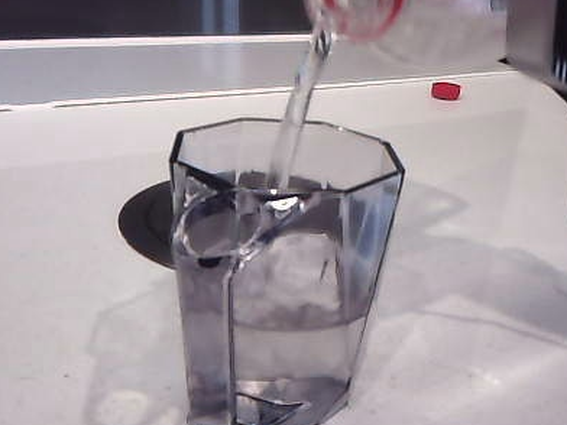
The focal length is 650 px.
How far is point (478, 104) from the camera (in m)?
0.73
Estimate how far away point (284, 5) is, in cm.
73.4
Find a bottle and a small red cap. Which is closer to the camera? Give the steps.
Bottle: pixel (423, 12), depth ≈ 22.9 cm
Small red cap: pixel (443, 90), depth ≈ 73.9 cm
Depths: 22.9 < 73.9
Answer: bottle
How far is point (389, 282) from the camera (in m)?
0.36
